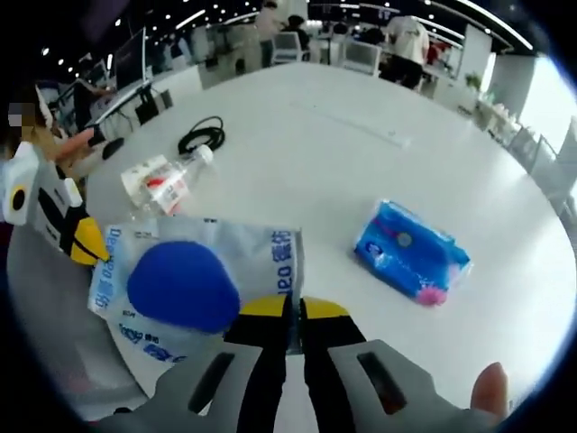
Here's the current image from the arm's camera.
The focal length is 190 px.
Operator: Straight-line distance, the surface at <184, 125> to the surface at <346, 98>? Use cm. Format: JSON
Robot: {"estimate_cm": 46.0}
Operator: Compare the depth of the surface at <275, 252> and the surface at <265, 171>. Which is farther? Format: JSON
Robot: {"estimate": "surface at <265, 171>"}
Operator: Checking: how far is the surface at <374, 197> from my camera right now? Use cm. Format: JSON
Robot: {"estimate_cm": 24.8}
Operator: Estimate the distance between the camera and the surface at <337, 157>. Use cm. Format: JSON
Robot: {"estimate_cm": 30.0}
